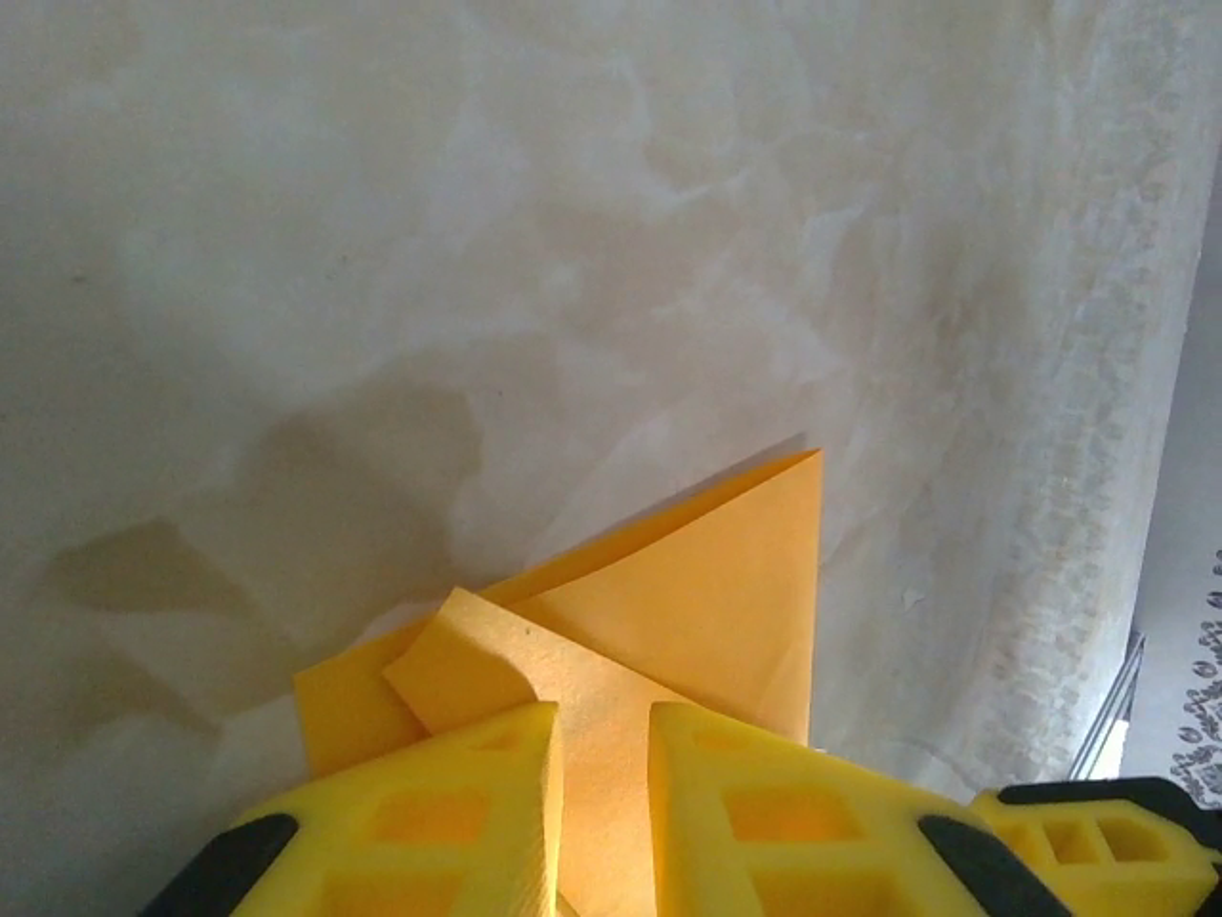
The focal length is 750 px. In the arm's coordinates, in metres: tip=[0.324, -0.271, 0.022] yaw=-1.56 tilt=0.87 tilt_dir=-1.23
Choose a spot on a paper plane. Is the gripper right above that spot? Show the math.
Paper plane: at (659, 600)
Spot straight below the gripper: (572, 722)
Gap right in the picture ~ 0.018 m
Gap up in the picture ~ 0.012 m
Picture right, in the arm's axes = (cos(yaw), sin(yaw)) = (cos(-1.56), sin(-1.56)) = (0.011, -1.000)
Picture up, in the arm's axes = (-sin(yaw), cos(yaw)) = (1.000, 0.011)
Move = gap right * picture right + gap up * picture up = 0.018 * (0.011, -1.000) + 0.012 * (1.000, 0.011) = (0.012, -0.018) m
Goal = tip + move = (0.324, -0.271) + (0.012, -0.018) = (0.336, -0.289) m
Distance to move = sqrt(0.012**2 + (-0.018)**2) = 0.022 m
Lined up (within 0.02 m)? 0.022 >= 0.02, so no
